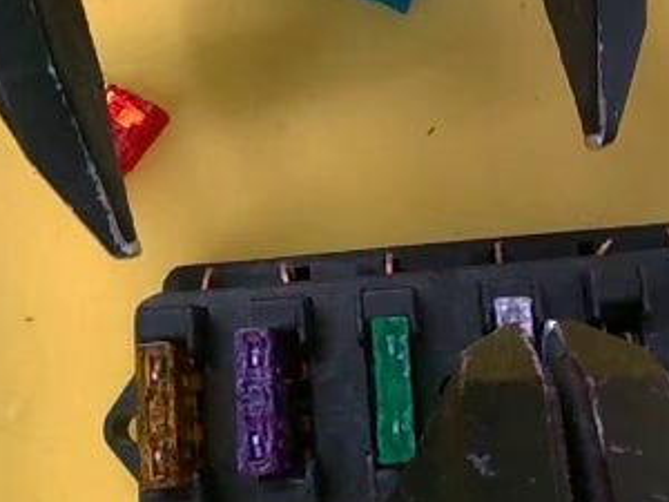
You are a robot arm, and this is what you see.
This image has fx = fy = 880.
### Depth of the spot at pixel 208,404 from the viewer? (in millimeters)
about 127 millimeters

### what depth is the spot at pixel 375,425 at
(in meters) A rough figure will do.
about 0.12 meters

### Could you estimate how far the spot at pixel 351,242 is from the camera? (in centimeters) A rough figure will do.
about 16 centimeters

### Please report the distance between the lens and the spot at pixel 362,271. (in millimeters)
about 143 millimeters

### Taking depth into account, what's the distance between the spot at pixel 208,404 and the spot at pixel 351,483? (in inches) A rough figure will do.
about 1 inch

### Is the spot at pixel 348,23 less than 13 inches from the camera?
yes

